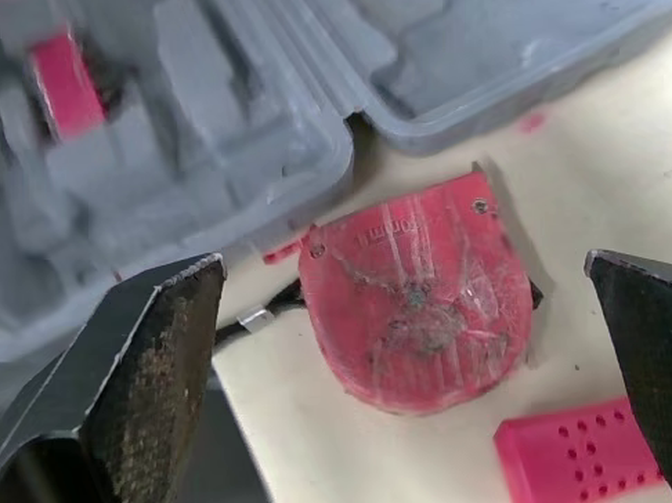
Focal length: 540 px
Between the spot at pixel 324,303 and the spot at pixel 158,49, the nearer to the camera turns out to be the spot at pixel 324,303.
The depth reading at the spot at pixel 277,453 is 14 centimeters.
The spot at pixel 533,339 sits 14 centimeters from the camera.
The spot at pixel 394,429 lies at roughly 14 centimeters from the camera.
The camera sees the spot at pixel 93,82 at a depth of 18 centimeters.
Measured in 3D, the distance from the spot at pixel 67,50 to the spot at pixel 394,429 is 17 centimeters.
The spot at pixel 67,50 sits 19 centimeters from the camera.
